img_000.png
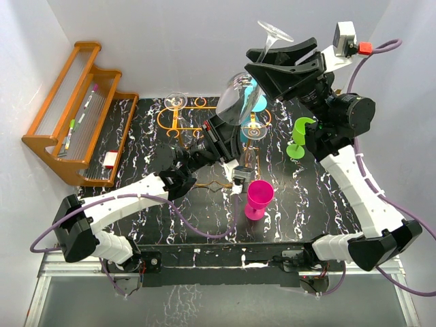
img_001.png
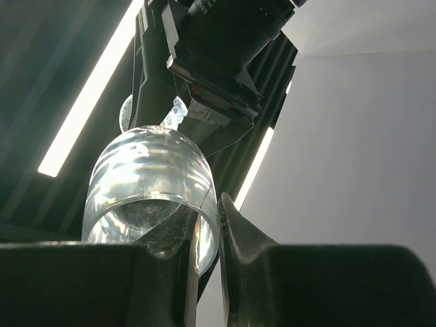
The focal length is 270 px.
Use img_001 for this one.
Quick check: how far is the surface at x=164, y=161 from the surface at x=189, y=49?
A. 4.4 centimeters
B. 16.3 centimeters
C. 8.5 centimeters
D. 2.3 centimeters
C
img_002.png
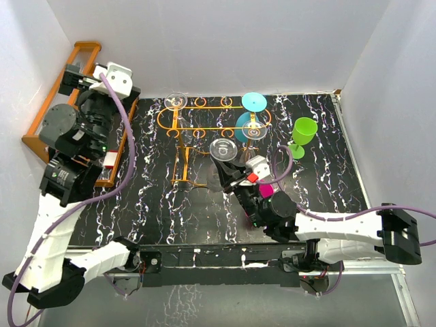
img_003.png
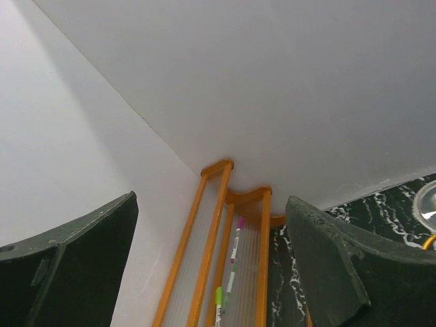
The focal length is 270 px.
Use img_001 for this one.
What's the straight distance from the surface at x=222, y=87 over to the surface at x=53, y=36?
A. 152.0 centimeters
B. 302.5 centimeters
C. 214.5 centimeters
A
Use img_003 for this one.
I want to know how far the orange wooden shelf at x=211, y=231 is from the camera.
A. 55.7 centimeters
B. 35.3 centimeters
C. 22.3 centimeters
A
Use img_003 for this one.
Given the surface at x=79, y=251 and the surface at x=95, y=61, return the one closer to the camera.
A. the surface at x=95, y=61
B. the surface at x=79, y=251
B
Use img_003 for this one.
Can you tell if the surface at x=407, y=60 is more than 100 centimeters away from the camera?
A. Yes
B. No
B
